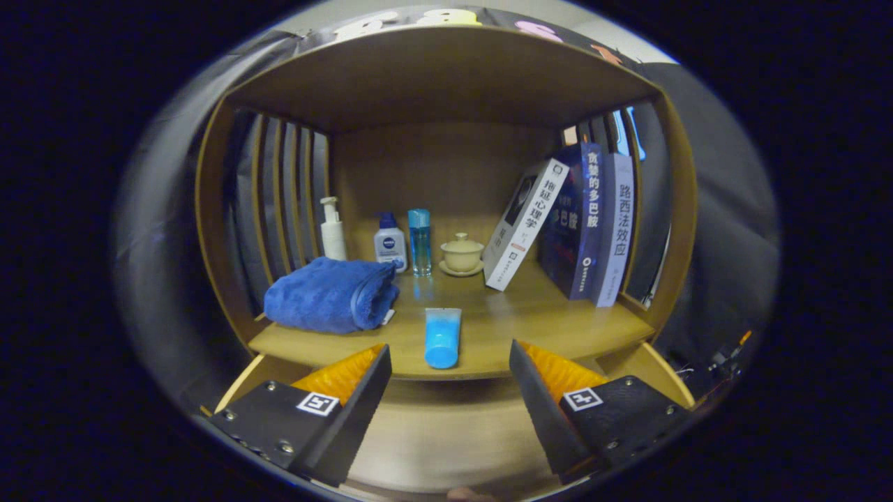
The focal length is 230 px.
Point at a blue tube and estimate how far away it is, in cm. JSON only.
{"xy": [442, 337], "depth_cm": 19.7}
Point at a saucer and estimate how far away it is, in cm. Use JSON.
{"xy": [470, 272], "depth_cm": 41.3}
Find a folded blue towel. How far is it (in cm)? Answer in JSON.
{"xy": [328, 294], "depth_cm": 23.2}
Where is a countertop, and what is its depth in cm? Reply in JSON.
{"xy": [530, 321], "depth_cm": 27.0}
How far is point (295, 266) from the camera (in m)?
0.320
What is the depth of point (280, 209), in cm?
27.1
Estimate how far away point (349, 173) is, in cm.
43.7
